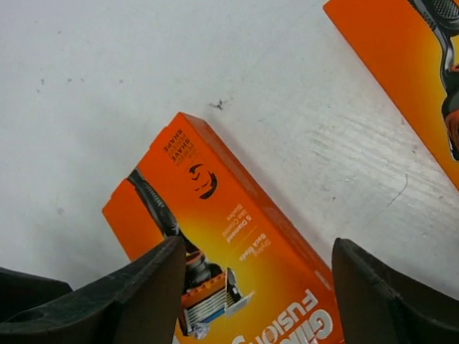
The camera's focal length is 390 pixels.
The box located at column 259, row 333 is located 3.8in from the end effector's fingertips.
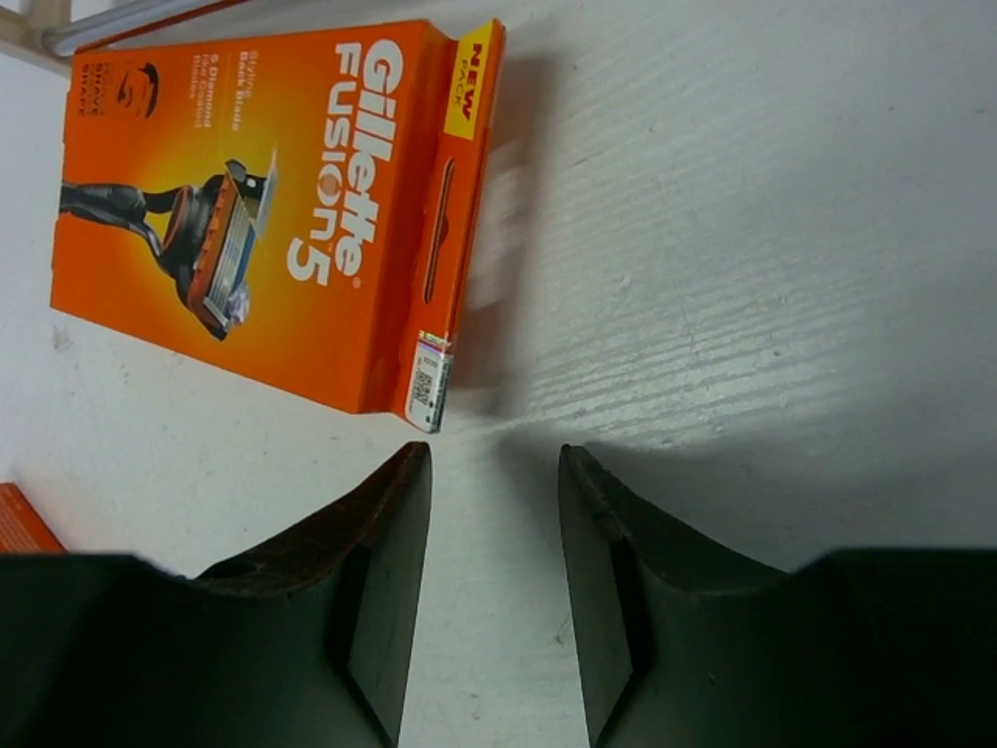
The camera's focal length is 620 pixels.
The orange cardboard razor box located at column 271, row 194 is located 3.8in from the end effector's fingertips.
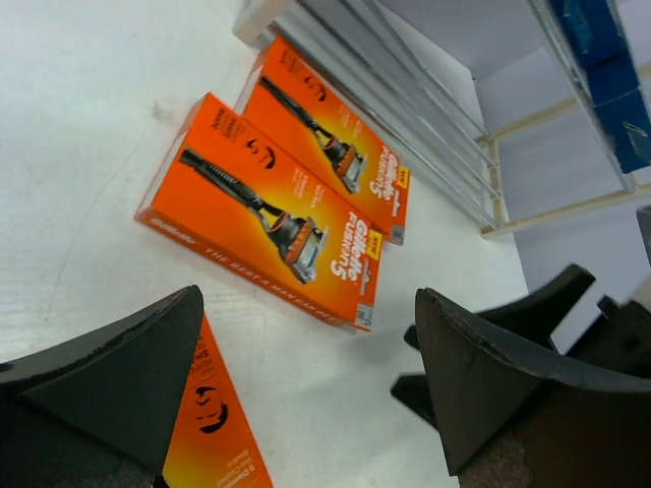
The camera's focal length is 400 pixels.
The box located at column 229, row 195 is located 5.2in from the end effector's fingertips.
